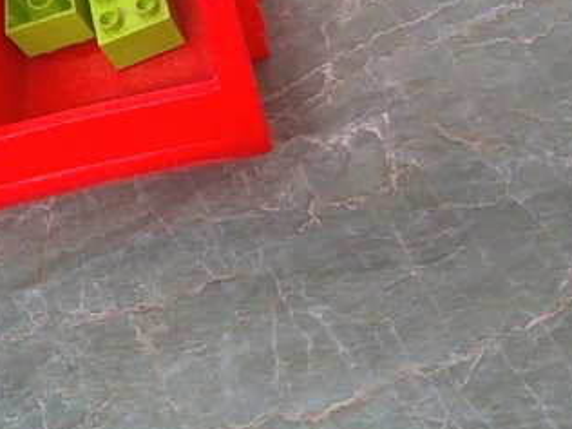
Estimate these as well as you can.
Q: Find the distance between the spot at pixel (100,419) and the camera. In millimeters, please.
A: Roughly 250 mm from the viewpoint.
Q: Camera-to-spot at pixel (245,379) range, in millimeters?
A: It's about 243 mm away.
Q: Roughly how far is the red containers at (89,149) from the spot at pixel (245,379) in the actual scene, in millimeters?
A: Just about 95 mm.
Q: Does the gap between the lens and the red containers at (89,149) exceed 400 mm?
A: nope
Q: If I'm looking through this camera, how far away is the spot at pixel (109,116), in millimeters?
A: That's 237 mm.
Q: At what distance from the camera does the spot at pixel (391,93) appear, in millimeters?
A: Maybe 267 mm.
Q: What's the camera's distance to the spot at pixel (375,38), in millimeters?
A: Maybe 277 mm.
